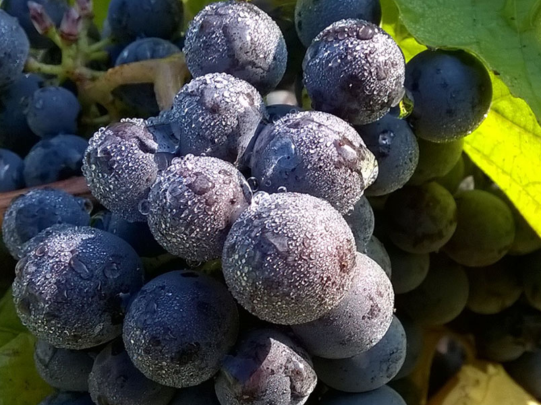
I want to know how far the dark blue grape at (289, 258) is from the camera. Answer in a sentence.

That's 10.9 cm.

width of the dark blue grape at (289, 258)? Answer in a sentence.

It measures about 1.5 cm.

